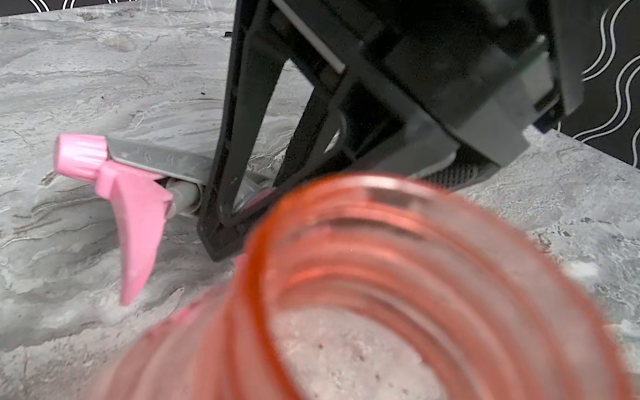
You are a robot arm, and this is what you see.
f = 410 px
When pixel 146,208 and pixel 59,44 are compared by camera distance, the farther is pixel 59,44.
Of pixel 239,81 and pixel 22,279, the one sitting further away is pixel 22,279.
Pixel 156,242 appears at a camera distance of 0.127 m.
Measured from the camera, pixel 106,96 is 0.270 m away.
